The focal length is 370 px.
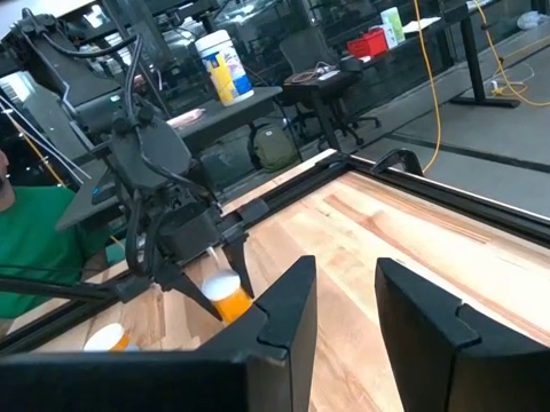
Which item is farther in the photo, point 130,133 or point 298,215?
point 298,215

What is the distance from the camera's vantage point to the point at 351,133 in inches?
139.50

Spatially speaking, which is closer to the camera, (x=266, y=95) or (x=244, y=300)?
(x=244, y=300)

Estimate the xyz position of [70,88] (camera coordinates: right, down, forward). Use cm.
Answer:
(-22.1, -12.8, 43.0)

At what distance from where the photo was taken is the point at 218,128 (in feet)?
3.766

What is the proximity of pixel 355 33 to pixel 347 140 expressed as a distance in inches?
40.77

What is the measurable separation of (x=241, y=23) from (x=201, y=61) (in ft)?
8.443

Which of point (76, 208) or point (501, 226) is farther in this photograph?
point (76, 208)

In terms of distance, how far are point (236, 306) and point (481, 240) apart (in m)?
0.292

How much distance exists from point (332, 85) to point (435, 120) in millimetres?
1322

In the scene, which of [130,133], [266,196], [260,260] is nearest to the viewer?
[130,133]

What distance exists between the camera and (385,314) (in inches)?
3.56

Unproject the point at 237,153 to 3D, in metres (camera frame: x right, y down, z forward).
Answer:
(-0.365, -0.532, 3.865)

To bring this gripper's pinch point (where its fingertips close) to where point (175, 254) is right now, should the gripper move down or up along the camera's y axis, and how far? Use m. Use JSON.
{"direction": "down", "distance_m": 0.032}

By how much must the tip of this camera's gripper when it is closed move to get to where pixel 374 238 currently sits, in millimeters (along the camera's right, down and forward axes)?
(115, 26, 393)

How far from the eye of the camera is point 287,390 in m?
0.058

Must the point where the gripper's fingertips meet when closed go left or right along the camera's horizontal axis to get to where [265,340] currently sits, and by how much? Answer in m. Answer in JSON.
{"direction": "left", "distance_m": 0.024}

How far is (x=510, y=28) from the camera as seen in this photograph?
4.128 metres

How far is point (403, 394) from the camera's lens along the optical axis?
80 mm

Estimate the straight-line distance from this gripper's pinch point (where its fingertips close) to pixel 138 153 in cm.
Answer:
28.4

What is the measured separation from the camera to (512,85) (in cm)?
303.2

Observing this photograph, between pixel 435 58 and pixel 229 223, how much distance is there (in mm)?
4084

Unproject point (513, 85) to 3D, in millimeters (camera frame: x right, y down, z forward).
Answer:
(2095, -1064, 3029)

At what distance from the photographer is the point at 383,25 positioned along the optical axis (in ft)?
7.577

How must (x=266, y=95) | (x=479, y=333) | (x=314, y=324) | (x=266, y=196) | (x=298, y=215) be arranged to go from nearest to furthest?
(x=479, y=333) < (x=314, y=324) < (x=298, y=215) < (x=266, y=196) < (x=266, y=95)

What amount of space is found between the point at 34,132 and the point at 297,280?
3.609m

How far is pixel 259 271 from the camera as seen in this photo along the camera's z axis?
21.92 inches
